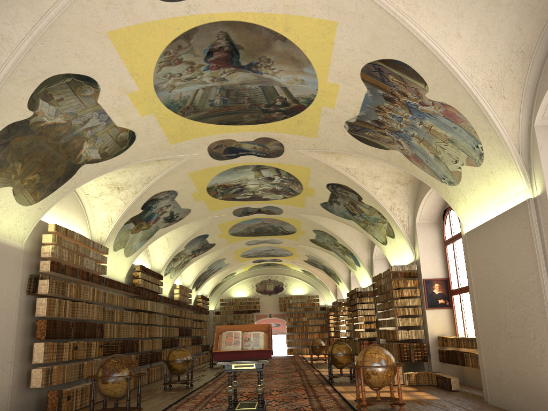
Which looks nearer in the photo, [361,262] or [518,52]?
[518,52]

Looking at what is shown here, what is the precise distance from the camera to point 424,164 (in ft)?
39.1

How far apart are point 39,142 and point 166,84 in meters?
3.07

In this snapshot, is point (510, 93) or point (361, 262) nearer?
point (510, 93)

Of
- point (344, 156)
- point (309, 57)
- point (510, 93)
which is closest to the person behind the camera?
point (510, 93)

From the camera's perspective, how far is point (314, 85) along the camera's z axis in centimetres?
1097

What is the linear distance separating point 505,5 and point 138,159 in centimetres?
999

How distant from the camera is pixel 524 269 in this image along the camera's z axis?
903 centimetres

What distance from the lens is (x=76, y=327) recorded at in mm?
13446

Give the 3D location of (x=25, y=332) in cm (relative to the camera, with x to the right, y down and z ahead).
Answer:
(-628, 296, 1199)

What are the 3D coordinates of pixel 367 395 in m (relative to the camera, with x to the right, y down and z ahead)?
(2.57, 4.98, 13.06)

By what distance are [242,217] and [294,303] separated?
18.4 meters

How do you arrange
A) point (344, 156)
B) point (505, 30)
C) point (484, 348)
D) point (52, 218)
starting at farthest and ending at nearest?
point (344, 156) > point (52, 218) > point (484, 348) > point (505, 30)

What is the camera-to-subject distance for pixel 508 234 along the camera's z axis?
378 inches

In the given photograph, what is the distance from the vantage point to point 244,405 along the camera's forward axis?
1074cm

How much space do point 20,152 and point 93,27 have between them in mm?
3500

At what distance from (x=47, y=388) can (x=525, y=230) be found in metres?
12.5

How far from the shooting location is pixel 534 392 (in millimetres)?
8864

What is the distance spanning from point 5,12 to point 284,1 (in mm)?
4603

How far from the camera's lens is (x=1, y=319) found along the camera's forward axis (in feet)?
35.6

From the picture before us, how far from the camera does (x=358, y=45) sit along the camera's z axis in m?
9.11

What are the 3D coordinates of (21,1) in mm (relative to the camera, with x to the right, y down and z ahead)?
(-4010, -3387, 7541)

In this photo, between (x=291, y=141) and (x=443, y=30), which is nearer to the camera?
(x=443, y=30)
